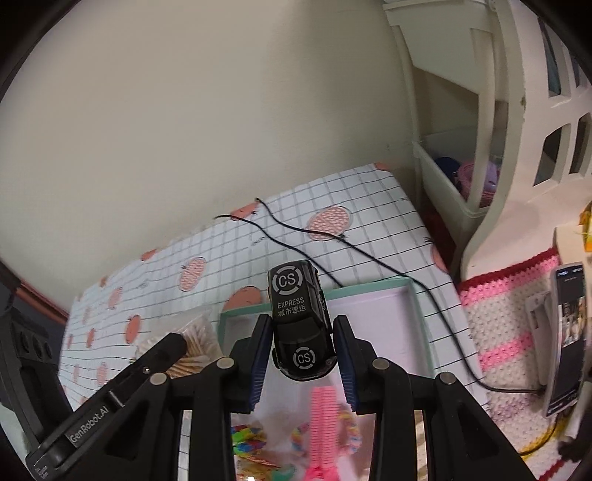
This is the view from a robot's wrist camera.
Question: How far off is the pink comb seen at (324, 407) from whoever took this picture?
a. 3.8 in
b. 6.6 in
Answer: b

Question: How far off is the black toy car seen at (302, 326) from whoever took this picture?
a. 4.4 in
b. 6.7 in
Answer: a

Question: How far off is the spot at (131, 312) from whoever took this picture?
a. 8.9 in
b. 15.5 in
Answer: b

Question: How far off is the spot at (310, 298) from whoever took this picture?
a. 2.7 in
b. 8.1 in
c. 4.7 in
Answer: c

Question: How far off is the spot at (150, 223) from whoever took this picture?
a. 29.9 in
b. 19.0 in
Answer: b

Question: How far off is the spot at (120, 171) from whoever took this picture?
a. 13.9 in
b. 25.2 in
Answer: a

